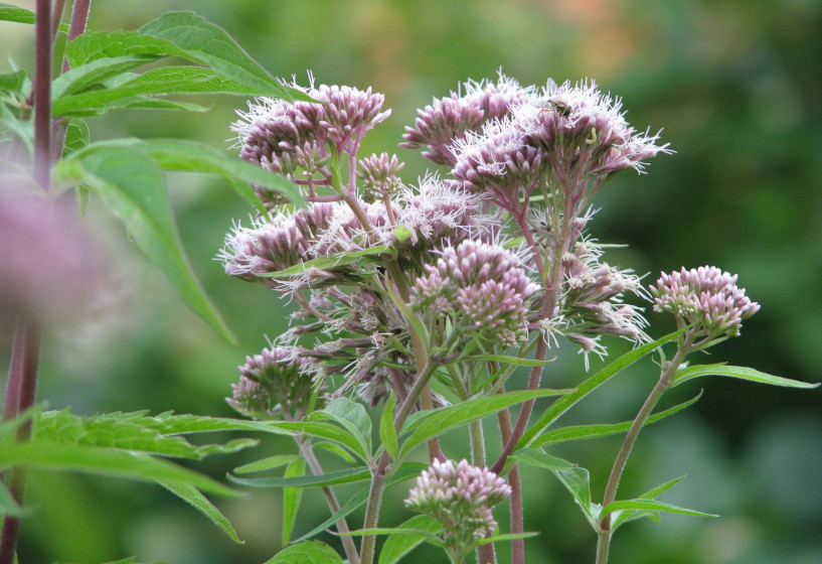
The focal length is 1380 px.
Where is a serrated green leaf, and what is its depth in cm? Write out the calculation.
Pixel: (148, 88)
Opposite edges: (53, 104), (263, 92)
Apparent span = √((263 − 53)² + (104 − 92)²) = 210 px
Real span ≈ 4.9 cm
Distance from the camera = focal length × real span / apparent span = 1380 × 4.9 / 210 = 32.2 cm
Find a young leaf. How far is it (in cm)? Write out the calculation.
Pixel: (142, 214)
Opposite edges: (90, 145), (234, 342)
Apparent span = √((234 − 90)² + (342 − 145)²) = 244 px
Real span ≈ 4.7 cm
Distance from the camera = focal length × real span / apparent span = 1380 × 4.7 / 244 = 26.6 cm
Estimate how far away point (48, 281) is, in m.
0.235
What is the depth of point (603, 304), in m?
0.395
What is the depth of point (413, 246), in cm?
38.0
